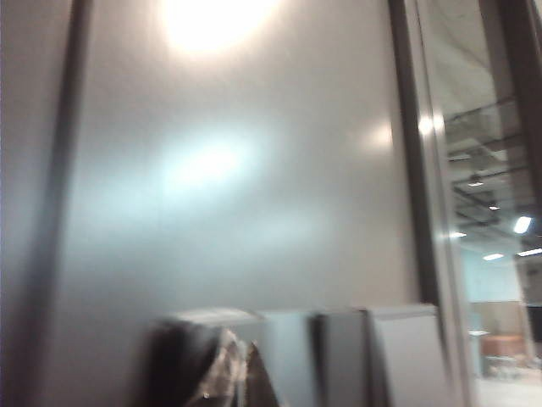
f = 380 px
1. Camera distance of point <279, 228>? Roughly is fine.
Point <279, 228> sits about 18 centimetres away.
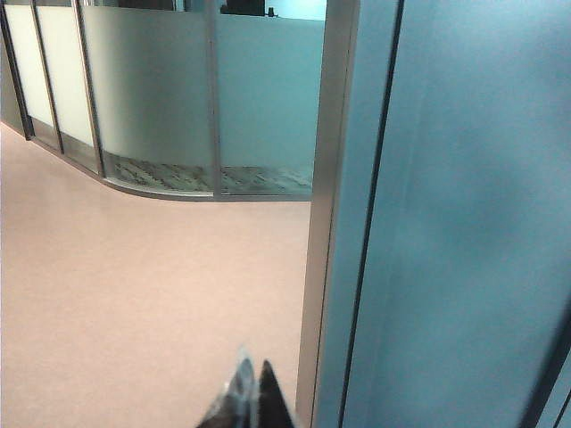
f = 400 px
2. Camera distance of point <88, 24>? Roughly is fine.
Point <88, 24> sits about 249 centimetres away.
